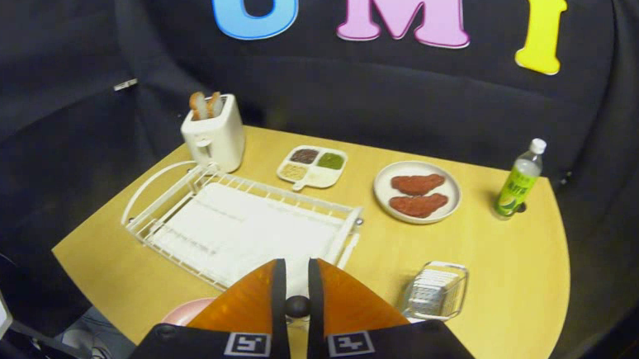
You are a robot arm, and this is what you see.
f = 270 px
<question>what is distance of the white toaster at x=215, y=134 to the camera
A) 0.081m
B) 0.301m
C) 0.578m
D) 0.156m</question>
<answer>C)</answer>
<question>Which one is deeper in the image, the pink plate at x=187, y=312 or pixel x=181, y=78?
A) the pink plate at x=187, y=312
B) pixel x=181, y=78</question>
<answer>B)</answer>
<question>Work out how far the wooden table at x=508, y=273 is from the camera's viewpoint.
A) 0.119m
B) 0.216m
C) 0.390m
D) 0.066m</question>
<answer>C)</answer>
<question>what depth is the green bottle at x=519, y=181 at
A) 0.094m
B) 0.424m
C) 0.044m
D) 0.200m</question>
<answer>B)</answer>
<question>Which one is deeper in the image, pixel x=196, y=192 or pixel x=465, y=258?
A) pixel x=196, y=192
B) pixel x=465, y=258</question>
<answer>A)</answer>
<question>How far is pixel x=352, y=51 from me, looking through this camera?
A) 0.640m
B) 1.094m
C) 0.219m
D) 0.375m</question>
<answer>A)</answer>
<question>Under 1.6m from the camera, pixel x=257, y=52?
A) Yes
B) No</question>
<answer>A)</answer>
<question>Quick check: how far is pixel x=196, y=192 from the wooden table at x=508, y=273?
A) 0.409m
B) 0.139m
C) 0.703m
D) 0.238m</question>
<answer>C)</answer>
